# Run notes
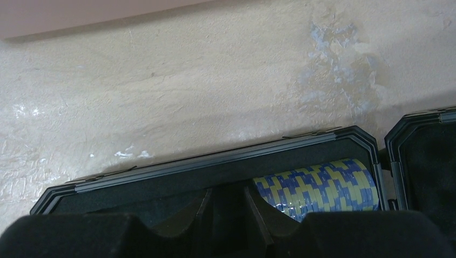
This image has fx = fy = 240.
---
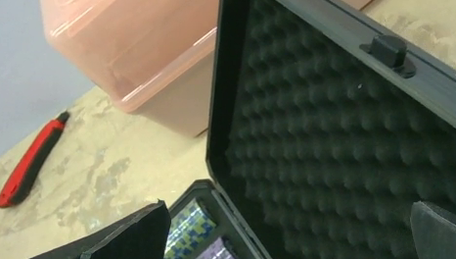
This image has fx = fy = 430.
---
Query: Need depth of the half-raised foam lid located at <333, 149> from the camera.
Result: 27.9 cm
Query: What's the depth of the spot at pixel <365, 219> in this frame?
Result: 26.7 cm
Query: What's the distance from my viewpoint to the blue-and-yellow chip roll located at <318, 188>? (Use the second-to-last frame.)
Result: 12.9 cm
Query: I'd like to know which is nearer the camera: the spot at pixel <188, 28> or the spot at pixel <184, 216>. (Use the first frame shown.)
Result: the spot at pixel <184, 216>
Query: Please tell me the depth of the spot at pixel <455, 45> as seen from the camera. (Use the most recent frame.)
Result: 39.8 cm
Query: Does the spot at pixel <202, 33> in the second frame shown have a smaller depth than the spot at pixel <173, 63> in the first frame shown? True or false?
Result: false
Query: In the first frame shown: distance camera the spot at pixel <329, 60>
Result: 20.0 cm
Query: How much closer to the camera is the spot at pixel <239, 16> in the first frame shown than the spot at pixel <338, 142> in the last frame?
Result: 8.2 cm
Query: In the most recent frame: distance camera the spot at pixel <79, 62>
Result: 41.2 cm
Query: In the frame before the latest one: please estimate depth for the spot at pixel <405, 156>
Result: 14.3 cm
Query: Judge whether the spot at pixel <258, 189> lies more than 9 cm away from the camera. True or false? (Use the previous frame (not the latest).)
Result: true
